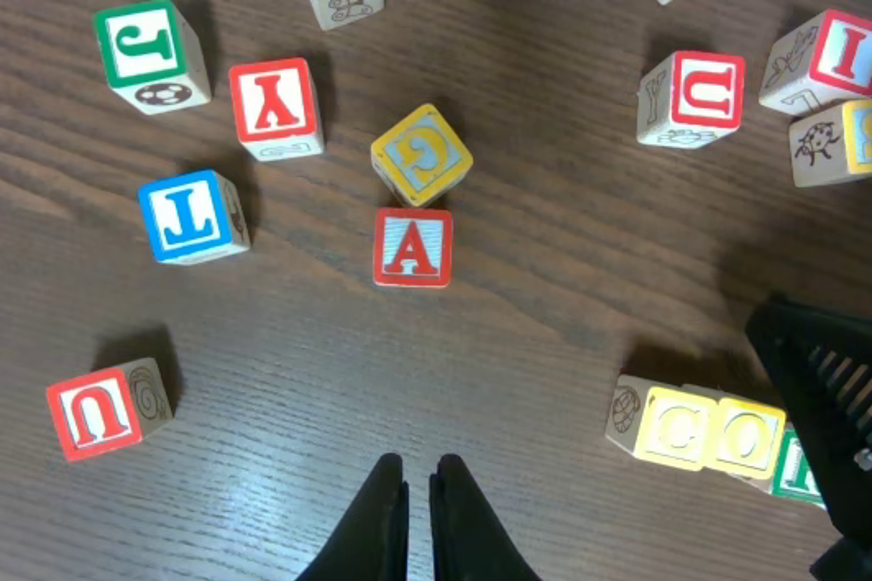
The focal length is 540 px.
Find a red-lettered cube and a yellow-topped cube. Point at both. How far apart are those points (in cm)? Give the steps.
Red-lettered cube: pixel (271, 84), depth ≈ 20.3 cm
Yellow-topped cube: pixel (421, 156), depth ≈ 20.7 cm
Difference across the image ≈ 6.3 cm
Depth difference = 20.7 − 20.3 = 0.4 cm
Distance = √(difference across the image² + depth difference²) = √(6.3² + 0.4²) = 6.3 cm
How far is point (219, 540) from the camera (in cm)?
23.5
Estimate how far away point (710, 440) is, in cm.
21.6
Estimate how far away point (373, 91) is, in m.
0.236
